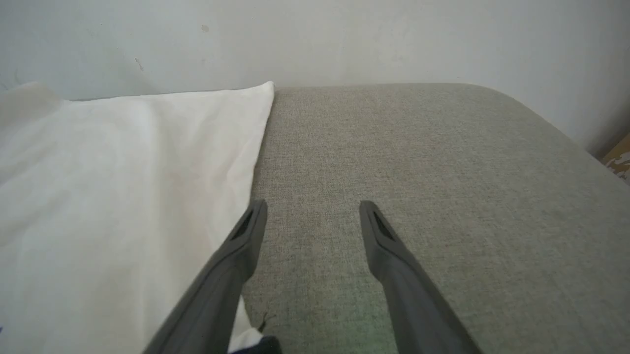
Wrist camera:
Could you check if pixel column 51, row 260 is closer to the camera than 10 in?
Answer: yes
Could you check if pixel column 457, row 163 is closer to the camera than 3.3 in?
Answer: no
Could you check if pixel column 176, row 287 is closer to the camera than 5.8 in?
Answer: yes
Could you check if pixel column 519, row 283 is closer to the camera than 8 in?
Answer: yes
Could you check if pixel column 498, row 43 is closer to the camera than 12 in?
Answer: no
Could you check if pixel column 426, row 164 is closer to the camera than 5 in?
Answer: no
